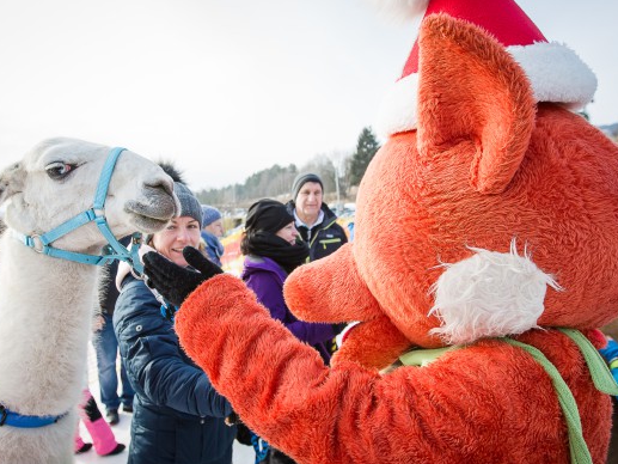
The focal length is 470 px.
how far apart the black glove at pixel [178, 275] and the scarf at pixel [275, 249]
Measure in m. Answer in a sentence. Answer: The distance from the black glove at pixel [178, 275] to the scarf at pixel [275, 249] is 1.126 m.
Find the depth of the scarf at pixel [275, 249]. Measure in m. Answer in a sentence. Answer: The scarf at pixel [275, 249] appears at a camera distance of 1.864 m.
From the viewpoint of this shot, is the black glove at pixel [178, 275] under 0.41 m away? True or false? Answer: False
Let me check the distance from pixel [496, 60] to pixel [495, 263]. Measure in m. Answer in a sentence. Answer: distance from pixel [496, 60] to pixel [495, 263] is roughly 0.257 m
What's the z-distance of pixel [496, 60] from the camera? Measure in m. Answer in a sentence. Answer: The camera depth at pixel [496, 60] is 0.577 m.
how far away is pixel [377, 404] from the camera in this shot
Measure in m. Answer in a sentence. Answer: Pixel [377, 404] lies at roughly 0.612 m from the camera.
